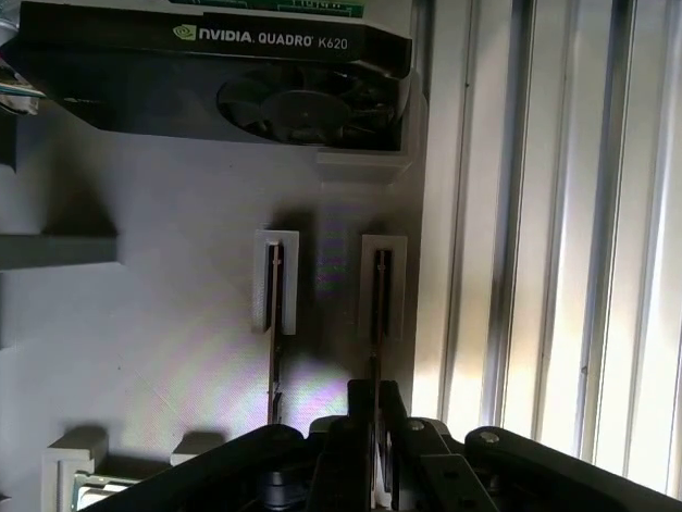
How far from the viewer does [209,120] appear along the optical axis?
0.414 feet

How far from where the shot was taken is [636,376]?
172 mm

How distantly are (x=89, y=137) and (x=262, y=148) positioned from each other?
0.215 ft

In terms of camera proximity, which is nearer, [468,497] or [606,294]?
[468,497]

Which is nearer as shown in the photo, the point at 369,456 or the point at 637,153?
the point at 369,456

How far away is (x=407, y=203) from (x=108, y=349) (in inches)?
5.05

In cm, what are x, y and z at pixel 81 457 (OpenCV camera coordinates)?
(-9.6, 7.4, 15.7)

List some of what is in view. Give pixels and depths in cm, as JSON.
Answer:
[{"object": "graphics card", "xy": [136, 60], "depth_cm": 9.3}]

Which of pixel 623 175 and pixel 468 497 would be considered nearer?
pixel 468 497

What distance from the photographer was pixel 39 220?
163 mm

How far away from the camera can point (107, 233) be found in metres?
0.163

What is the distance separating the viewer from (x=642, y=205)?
0.553 feet

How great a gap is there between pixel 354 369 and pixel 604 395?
103 millimetres

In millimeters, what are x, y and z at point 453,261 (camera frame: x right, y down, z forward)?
(44, 2, 169)

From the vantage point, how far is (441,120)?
166 millimetres

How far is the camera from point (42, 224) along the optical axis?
163mm

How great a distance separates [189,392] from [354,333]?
6.8 centimetres

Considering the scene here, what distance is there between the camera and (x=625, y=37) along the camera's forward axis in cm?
16.5
